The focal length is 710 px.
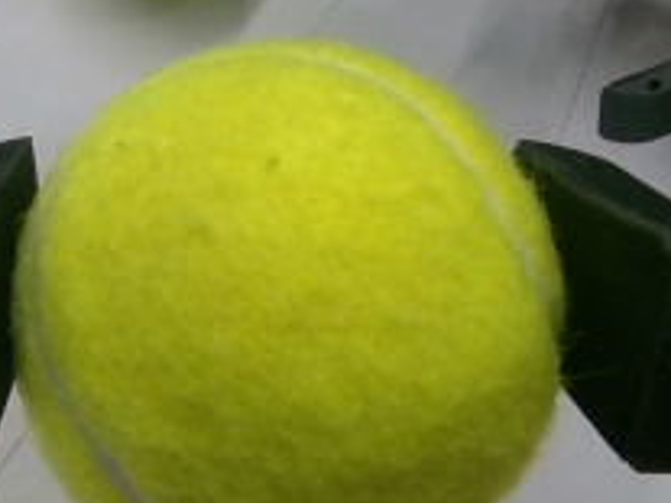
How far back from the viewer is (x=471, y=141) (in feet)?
0.29

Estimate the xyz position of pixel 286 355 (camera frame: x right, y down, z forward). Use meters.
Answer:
(-0.005, 0.010, 0.071)

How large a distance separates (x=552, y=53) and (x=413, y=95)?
0.22 meters

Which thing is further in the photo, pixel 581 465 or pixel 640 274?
pixel 581 465

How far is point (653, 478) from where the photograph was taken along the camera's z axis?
199mm

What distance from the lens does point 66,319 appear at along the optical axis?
75 mm

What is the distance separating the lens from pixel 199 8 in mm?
243

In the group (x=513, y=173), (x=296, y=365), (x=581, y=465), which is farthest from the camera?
(x=581, y=465)

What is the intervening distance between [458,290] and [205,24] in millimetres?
191

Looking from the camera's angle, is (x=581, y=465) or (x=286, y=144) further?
(x=581, y=465)

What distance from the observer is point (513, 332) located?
8.0 centimetres

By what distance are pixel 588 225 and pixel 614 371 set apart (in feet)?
0.06

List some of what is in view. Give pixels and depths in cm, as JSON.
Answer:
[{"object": "tennis ball", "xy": [286, 326], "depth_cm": 7.2}]

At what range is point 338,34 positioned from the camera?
25.7cm

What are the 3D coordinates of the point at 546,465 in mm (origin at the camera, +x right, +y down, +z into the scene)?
(53, 55, 191)

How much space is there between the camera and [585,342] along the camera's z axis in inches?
3.92

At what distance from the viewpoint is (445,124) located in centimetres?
8.5

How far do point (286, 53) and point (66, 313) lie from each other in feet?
0.14
